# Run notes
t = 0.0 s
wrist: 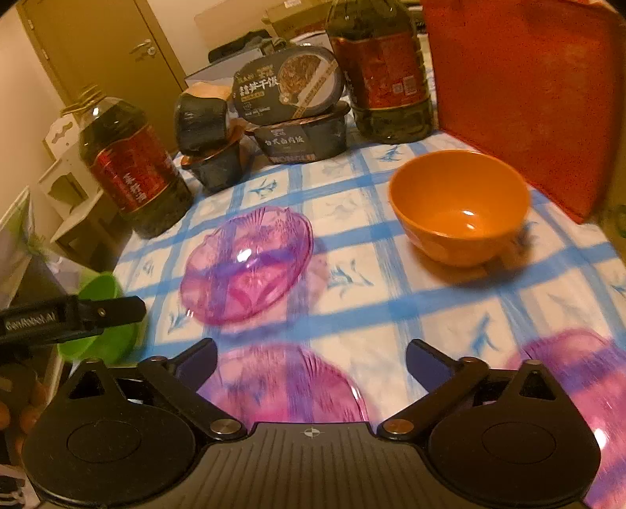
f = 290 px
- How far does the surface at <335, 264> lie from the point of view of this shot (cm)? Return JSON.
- {"value_cm": 34.6}
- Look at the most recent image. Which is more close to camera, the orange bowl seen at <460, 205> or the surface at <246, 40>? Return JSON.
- {"value": "orange bowl seen at <460, 205>"}
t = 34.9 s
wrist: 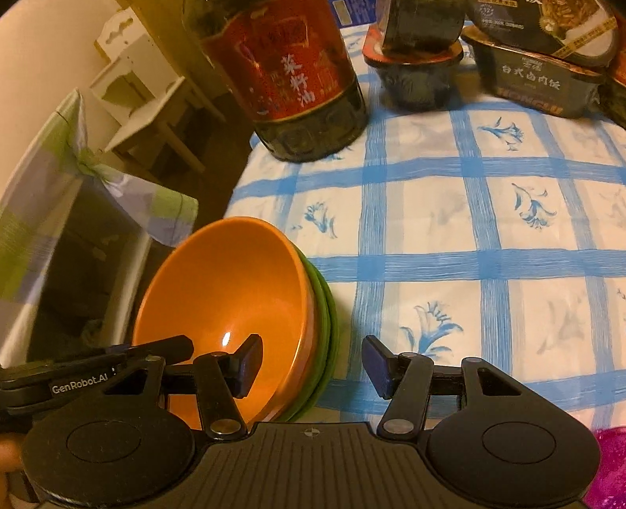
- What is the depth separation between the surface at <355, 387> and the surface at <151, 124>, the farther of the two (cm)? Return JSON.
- {"value_cm": 78.6}
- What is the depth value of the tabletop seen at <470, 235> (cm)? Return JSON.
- {"value_cm": 24.6}
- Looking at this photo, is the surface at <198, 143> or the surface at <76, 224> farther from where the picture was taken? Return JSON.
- {"value": "surface at <198, 143>"}
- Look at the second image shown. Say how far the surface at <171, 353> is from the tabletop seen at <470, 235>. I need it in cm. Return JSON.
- {"value_cm": 26.3}
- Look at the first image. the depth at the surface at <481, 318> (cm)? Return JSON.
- {"value_cm": 24.4}
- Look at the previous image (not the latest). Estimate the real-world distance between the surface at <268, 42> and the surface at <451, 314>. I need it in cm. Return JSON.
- {"value_cm": 98.9}
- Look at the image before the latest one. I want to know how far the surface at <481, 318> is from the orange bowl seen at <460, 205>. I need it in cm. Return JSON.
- {"value_cm": 14.4}
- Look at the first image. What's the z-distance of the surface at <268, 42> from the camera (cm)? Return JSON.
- {"value_cm": 80.4}
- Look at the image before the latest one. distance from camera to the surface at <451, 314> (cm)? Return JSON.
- {"value_cm": 25.7}
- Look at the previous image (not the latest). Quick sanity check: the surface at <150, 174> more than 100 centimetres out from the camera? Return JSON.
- {"value": false}
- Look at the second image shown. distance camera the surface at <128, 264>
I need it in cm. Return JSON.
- {"value_cm": 68.0}
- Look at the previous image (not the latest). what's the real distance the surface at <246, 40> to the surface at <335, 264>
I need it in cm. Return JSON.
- {"value_cm": 148.6}
